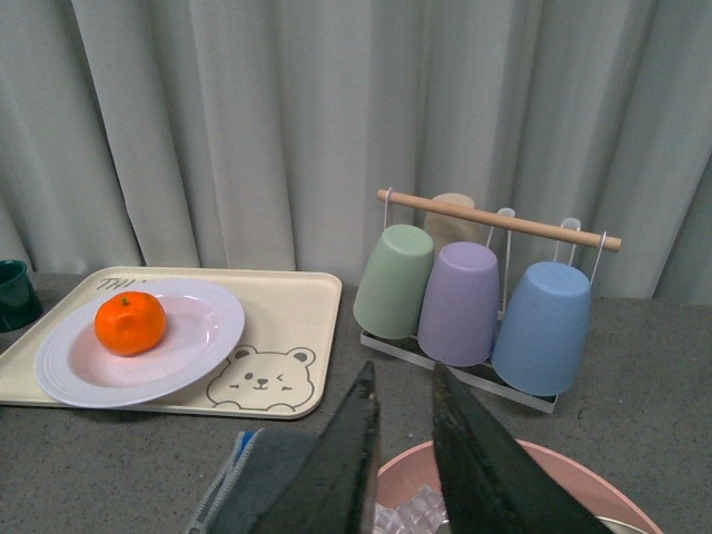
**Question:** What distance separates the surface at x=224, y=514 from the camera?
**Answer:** 344 mm

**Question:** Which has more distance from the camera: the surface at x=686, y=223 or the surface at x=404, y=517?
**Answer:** The surface at x=686, y=223

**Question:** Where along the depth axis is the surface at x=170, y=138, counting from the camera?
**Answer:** 567 mm

